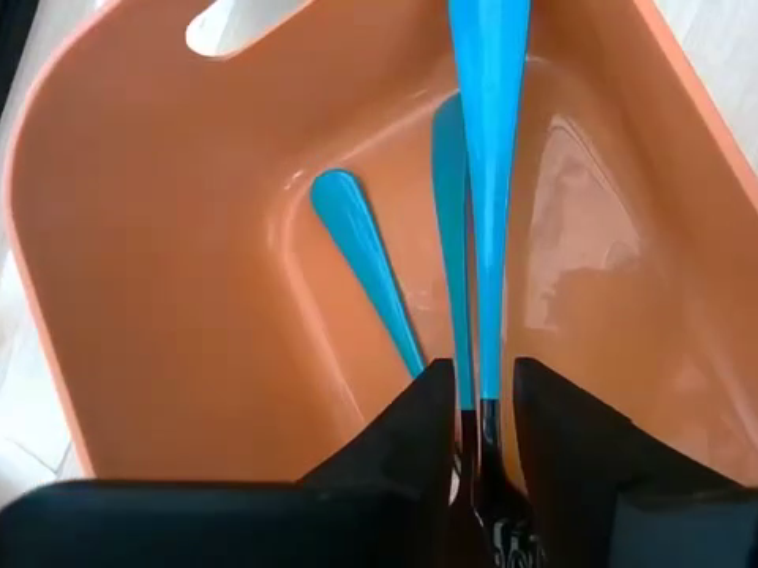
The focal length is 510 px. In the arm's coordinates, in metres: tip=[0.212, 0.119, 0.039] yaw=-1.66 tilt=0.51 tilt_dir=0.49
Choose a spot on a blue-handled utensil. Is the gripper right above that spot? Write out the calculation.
Blue-handled utensil: pixel (488, 158)
Going straight down, the gripper lands at: (499, 369)
Offset right in the picture ≈ 0.000 m
Offset up in the picture ≈ 0.051 m
Picture right, in the arm's axes = (cos(yaw), sin(yaw)) = (cos(-1.66), sin(-1.66)) = (-0.089, -0.996)
Picture up, in the arm's axes = (-sin(yaw), cos(yaw)) = (0.996, -0.089)
Move = offset right × picture right + offset up × picture up = 0.000 × (-0.089, -0.996) + 0.051 × (0.996, -0.089) = (0.051, -0.005) m
New position = tip + move = (0.212, 0.119) + (0.051, -0.005) = (0.263, 0.114) m
Distance to move = √(0.051² + (-0.005)²) = 0.051 m
Lined up (within 0.02 m)? 0.051 ≥ 0.02, so no
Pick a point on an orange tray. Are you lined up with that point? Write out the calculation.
Orange tray: pixel (163, 237)
Going straight down, the gripper lands at: (499, 369)
Offset right in the picture ≈ -0.089 m
Offset up in the picture ≈ 0.036 m
Picture right, in the arm's axes = (cos(yaw), sin(yaw)) = (cos(-1.66), sin(-1.66)) = (-0.089, -0.996)
Picture up, in the arm's axes = (-sin(yaw), cos(yaw)) = (0.996, -0.089)
Move = offset right × picture right + offset up × picture up = -0.089 × (-0.089, -0.996) + 0.036 × (0.996, -0.089) = (0.044, 0.085) m
New position = tip + move = (0.212, 0.119) + (0.044, 0.085) = (0.256, 0.204) m
Distance to move = √(0.044² + 0.085²) = 0.096 m
Lined up (within 0.02 m)? 0.096 ≥ 0.02, so no
